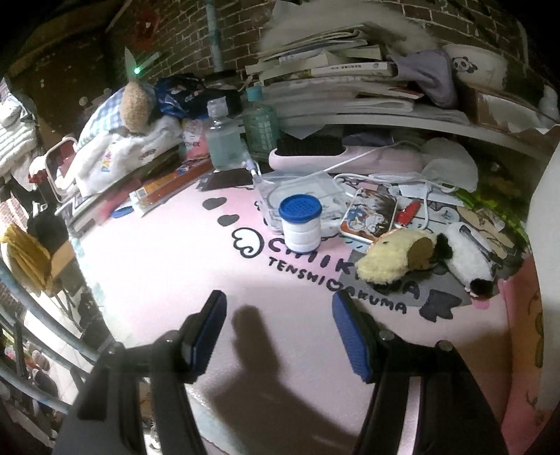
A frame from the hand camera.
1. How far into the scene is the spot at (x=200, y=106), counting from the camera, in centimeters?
Approximately 26.1 cm
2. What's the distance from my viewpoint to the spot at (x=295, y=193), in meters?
Approximately 0.229 m
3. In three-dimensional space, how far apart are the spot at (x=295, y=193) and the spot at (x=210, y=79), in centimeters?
Approximately 47.3 cm
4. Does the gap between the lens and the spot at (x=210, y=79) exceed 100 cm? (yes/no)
No
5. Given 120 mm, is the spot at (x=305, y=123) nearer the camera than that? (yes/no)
No
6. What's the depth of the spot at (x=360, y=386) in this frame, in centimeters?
Approximately 8.7 cm
